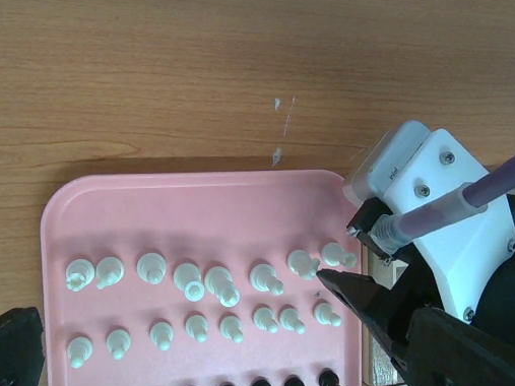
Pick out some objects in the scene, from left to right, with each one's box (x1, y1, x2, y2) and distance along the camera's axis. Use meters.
1. white plastic fitting: [66, 259, 95, 292], 0.250 m
2. white plastic fitting: [67, 336, 93, 369], 0.254 m
3. white plastic fitting: [95, 257, 125, 290], 0.250 m
4. white plastic fitting: [107, 329, 131, 360], 0.260 m
5. white plastic fitting: [137, 253, 167, 284], 0.259 m
6. white plastic fitting: [150, 322, 174, 350], 0.266 m
7. white plastic fitting: [173, 263, 205, 302], 0.266 m
8. white plastic fitting: [185, 315, 208, 343], 0.270 m
9. white plastic fitting: [204, 266, 241, 308], 0.269 m
10. white plastic fitting: [219, 315, 244, 343], 0.275 m
11. white plastic fitting: [250, 264, 284, 296], 0.279 m
12. white plastic fitting: [253, 306, 278, 334], 0.282 m
13. white plastic fitting: [279, 307, 306, 334], 0.286 m

